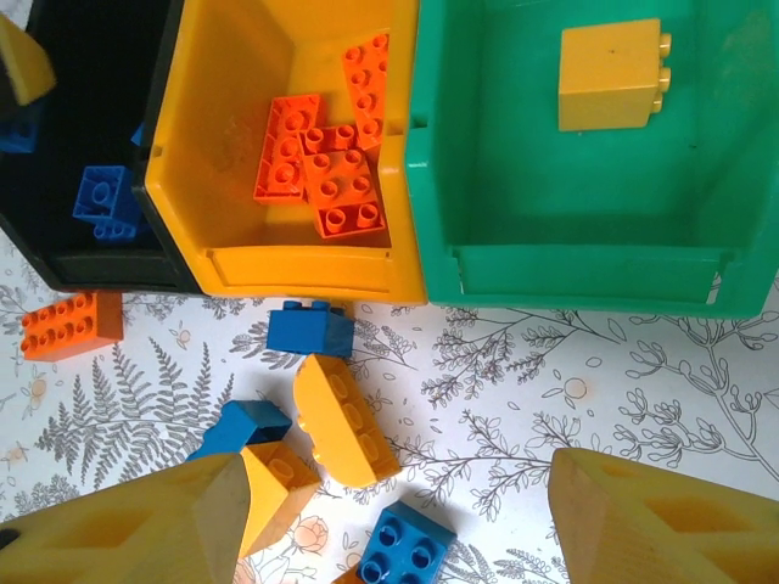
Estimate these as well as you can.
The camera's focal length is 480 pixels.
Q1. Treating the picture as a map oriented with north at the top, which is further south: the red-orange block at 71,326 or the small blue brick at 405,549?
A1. the small blue brick

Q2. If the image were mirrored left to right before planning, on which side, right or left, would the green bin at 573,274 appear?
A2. left

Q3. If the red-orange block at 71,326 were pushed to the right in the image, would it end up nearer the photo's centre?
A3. yes

